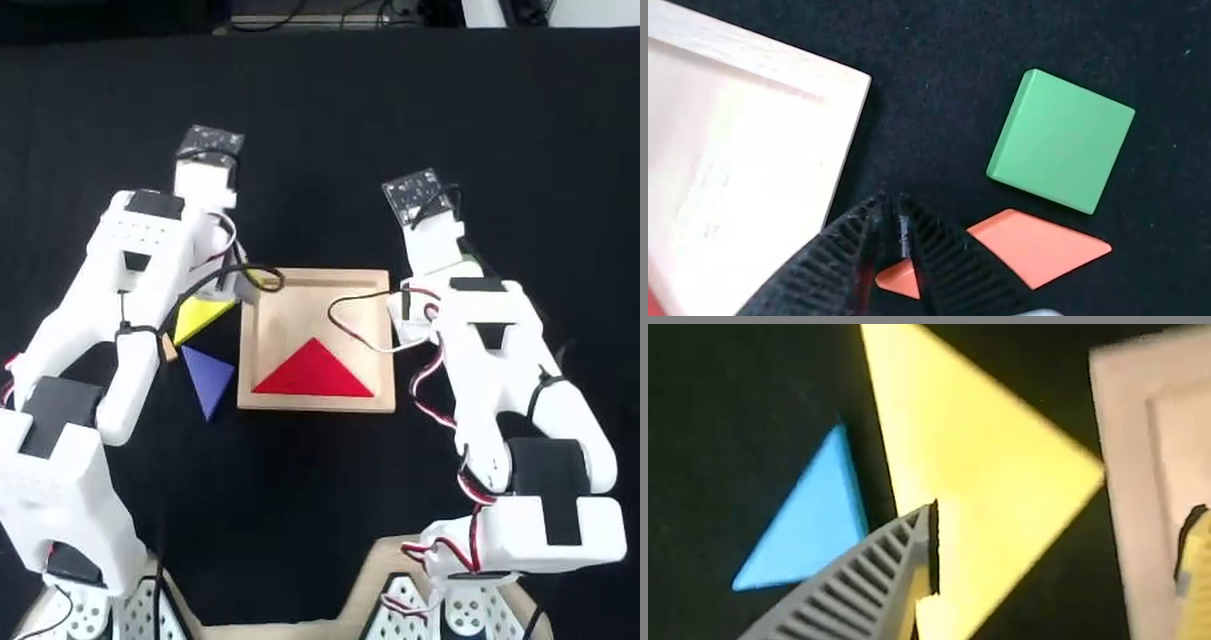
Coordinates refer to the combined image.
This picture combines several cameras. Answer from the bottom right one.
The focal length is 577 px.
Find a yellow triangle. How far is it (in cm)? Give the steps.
Pixel: (956, 468)
Opposite edges: (890, 479), (1078, 443)
Span in the image = √((1078 − 890)² + (479 − 443)²) = 191 px
Physical span ≈ 4.5 cm
Depth = focal length × physical span ÷ span in the image = 577 × 4.5 ÷ 191 = 13.6 cm
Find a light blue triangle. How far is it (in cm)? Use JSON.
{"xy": [808, 519], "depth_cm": 13.9}
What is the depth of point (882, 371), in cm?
13.0
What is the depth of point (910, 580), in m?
0.107
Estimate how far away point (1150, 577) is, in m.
0.142
